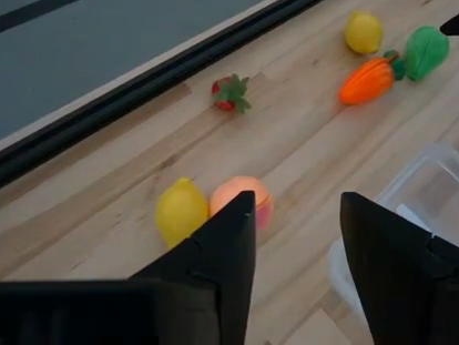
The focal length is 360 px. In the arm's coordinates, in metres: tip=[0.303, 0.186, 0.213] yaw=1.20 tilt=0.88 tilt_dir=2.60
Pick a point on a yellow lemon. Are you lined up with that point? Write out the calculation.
Yellow lemon: pixel (182, 204)
Going straight down, the gripper lands at: (228, 298)
Offset right in the picture ~ -0.044 m
Offset up in the picture ~ 0.064 m
Picture right, in the arm's axes = (cos(yaw), sin(yaw)) = (cos(1.20), sin(1.20)) = (0.362, 0.932)
Picture up, in the arm's axes = (-sin(yaw), cos(yaw)) = (-0.932, 0.362)
Move = offset right * picture right + offset up * picture up = -0.044 * (0.362, 0.932) + 0.064 * (-0.932, 0.362) = (-0.076, -0.018) m
Goal = tip + move = (0.303, 0.186) + (-0.076, -0.018) = (0.227, 0.168) m
Distance to move = sqrt((-0.076)**2 + (-0.018)**2) = 0.078 m
Lined up (within 0.02 m)? 0.078 >= 0.02, so no
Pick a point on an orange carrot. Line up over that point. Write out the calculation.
Orange carrot: pixel (369, 82)
Going straight down, the gripper lands at: (228, 298)
Offset right in the picture ~ 0.136 m
Offset up in the picture ~ 0.214 m
Picture right, in the arm's axes = (cos(yaw), sin(yaw)) = (cos(1.20), sin(1.20)) = (0.362, 0.932)
Picture up, in the arm's axes = (-sin(yaw), cos(yaw)) = (-0.932, 0.362)
Move = offset right * picture right + offset up * picture up = 0.136 * (0.362, 0.932) + 0.214 * (-0.932, 0.362) = (-0.150, 0.204) m
Goal = tip + move = (0.303, 0.186) + (-0.150, 0.204) = (0.153, 0.390) m
Distance to move = sqrt((-0.150)**2 + 0.204**2) = 0.253 m
Lined up before the move (within 0.02 m)? 0.253 >= 0.02, so no
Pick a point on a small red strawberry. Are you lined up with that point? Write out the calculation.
Small red strawberry: pixel (228, 89)
Going straight down, the gripper lands at: (228, 298)
Offset right in the picture ~ -0.013 m
Offset up in the picture ~ 0.186 m
Picture right, in the arm's axes = (cos(yaw), sin(yaw)) = (cos(1.20), sin(1.20)) = (0.362, 0.932)
Picture up, in the arm's axes = (-sin(yaw), cos(yaw)) = (-0.932, 0.362)
Move = offset right * picture right + offset up * picture up = -0.013 * (0.362, 0.932) + 0.186 * (-0.932, 0.362) = (-0.178, 0.055) m
Goal = tip + move = (0.303, 0.186) + (-0.178, 0.055) = (0.125, 0.241) m
Distance to move = sqrt((-0.178)**2 + 0.055**2) = 0.186 m
Lined up (within 0.02 m)? 0.186 >= 0.02, so no
